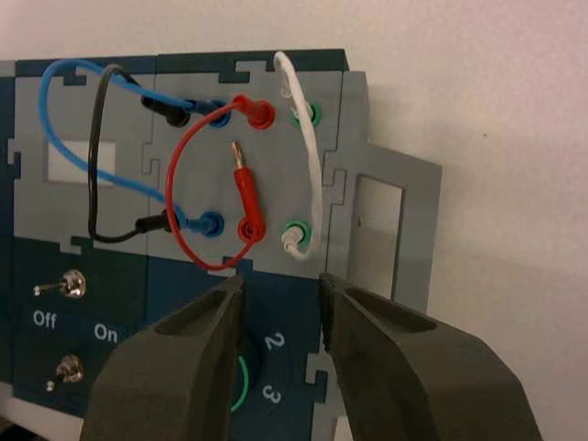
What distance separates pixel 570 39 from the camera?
23.8 cm

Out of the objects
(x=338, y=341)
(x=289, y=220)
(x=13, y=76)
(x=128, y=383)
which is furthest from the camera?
(x=13, y=76)

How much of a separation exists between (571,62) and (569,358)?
0.176 meters

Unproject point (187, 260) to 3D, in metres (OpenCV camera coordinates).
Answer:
(-0.058, 0.022, 0.208)

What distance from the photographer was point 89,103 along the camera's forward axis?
8.46 inches

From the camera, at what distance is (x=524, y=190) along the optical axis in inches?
9.78

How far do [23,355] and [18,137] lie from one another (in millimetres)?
141

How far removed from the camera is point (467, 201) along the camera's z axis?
0.256 m

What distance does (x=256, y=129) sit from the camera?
0.631ft

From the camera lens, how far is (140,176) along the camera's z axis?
211 millimetres

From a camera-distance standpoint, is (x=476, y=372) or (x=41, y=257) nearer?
(x=476, y=372)

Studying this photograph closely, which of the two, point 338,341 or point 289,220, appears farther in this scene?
point 289,220

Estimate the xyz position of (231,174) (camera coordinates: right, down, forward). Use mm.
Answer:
(-32, -24, 198)

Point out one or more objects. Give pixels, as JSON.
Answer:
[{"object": "white jumper wire", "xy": [315, 169]}]

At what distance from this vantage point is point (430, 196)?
18.0cm

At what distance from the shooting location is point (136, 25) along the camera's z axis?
0.298 m

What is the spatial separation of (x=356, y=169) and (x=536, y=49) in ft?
0.488

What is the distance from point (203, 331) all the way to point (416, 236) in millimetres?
122
